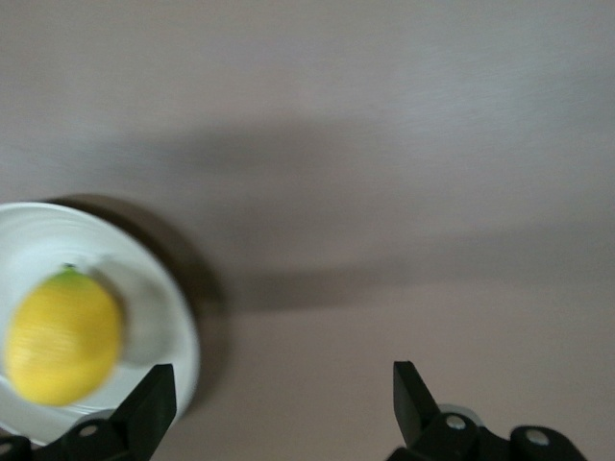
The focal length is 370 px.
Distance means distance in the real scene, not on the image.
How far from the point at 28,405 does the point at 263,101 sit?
0.30 metres

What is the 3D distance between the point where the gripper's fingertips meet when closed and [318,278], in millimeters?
104

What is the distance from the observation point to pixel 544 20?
207mm

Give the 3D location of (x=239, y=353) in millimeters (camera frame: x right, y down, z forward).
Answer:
(-54, 94, 285)

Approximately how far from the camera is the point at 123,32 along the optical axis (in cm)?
23.2

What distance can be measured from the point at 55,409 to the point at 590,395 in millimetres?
409

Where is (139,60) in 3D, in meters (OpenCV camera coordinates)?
(-0.109, -0.110, 0.235)

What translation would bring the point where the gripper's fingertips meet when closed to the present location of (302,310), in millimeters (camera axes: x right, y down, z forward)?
(5, -3, 106)

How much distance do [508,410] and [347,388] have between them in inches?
4.78

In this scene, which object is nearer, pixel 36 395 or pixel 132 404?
pixel 132 404

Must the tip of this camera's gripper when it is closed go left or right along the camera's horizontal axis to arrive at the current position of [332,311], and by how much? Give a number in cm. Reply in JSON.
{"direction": "right", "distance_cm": 2.7}

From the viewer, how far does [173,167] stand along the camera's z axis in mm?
252

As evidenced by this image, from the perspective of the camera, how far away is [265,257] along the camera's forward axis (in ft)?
0.86

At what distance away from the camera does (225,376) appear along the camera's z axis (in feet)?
0.96

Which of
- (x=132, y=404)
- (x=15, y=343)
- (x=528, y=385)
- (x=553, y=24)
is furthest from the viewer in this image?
(x=528, y=385)

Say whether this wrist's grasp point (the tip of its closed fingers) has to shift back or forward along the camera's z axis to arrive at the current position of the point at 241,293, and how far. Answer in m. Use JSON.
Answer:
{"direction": "forward", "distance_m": 0.108}

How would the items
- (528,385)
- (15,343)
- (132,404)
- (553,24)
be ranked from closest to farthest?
(132,404) < (553,24) < (15,343) < (528,385)

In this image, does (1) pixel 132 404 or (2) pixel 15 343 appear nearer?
(1) pixel 132 404

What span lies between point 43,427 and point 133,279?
6.01 inches

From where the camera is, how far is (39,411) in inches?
11.64

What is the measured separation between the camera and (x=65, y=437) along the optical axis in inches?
3.95

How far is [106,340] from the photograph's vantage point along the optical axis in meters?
0.24

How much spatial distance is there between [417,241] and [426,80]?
101mm

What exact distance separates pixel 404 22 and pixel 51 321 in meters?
0.28

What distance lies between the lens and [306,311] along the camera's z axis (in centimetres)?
27.0

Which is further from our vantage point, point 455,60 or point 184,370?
point 184,370

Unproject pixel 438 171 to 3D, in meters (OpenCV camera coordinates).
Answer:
(0.081, -0.038, 0.234)
